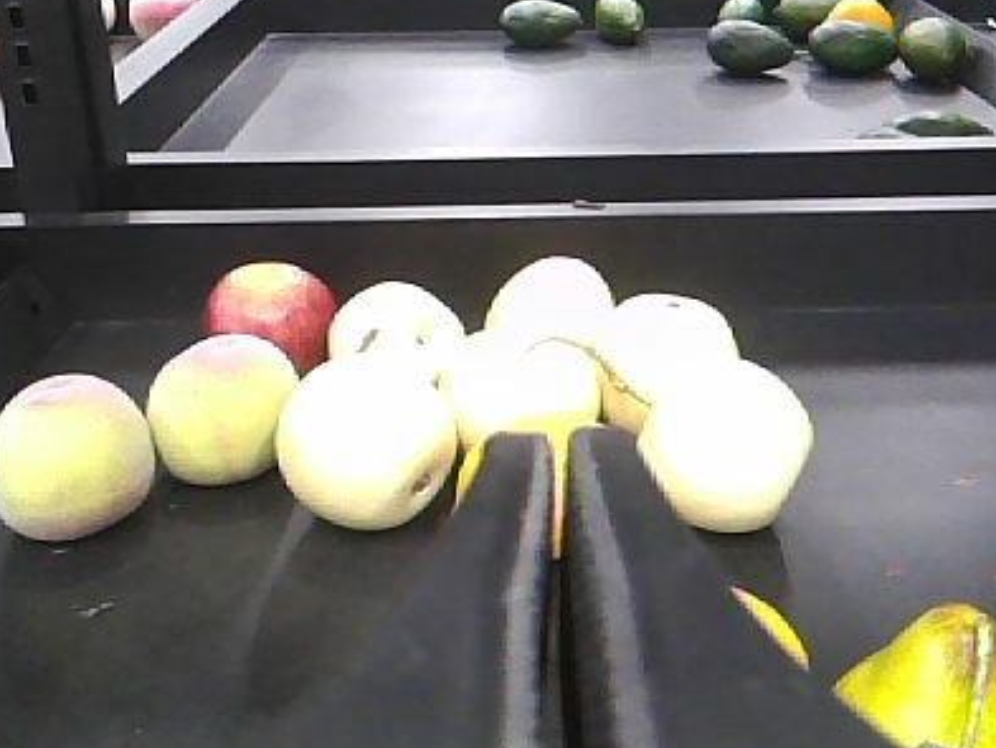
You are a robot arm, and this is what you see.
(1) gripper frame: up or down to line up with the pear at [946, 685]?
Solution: The gripper should go down.
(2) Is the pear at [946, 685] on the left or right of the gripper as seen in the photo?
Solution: Pretty sure it's right.
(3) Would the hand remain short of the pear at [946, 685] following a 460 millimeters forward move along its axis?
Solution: no
